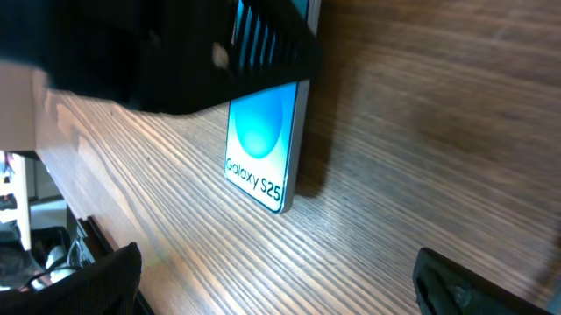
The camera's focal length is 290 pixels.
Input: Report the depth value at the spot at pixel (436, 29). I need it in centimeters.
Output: 11.6
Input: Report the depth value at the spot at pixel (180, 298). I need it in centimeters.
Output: 28.8
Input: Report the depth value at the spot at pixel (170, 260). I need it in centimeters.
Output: 29.2
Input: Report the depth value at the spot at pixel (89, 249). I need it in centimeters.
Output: 39.7
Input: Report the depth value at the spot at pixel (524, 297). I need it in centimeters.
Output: 10.7
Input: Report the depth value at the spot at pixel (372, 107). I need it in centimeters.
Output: 13.7
